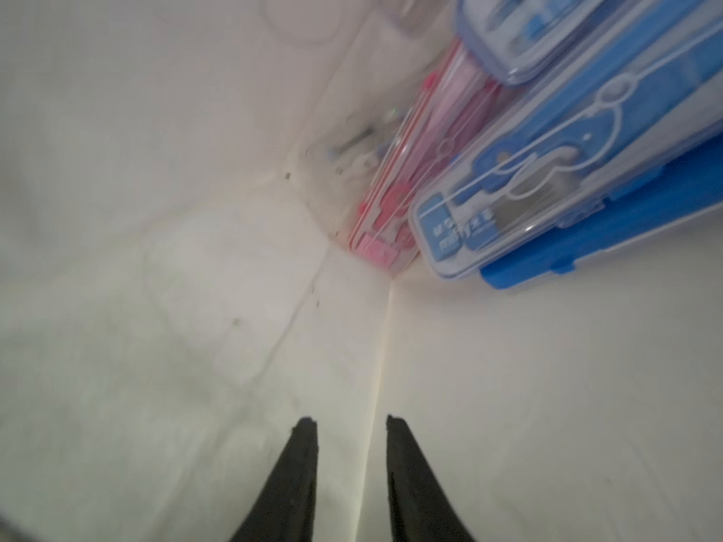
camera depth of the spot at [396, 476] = 0.08 m
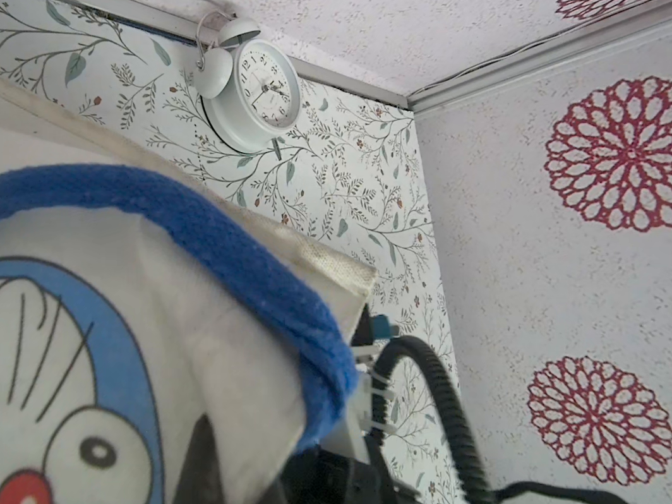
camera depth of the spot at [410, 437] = 0.65 m
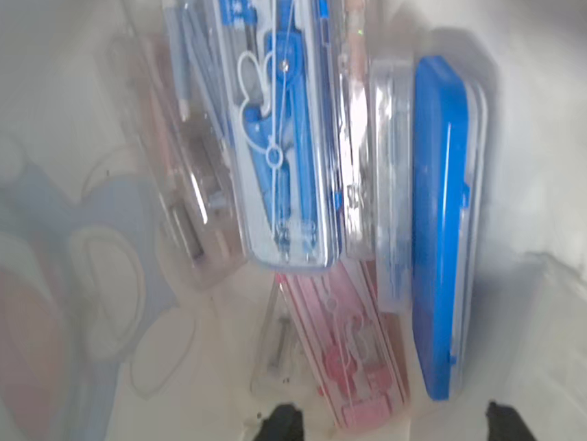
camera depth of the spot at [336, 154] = 0.21 m
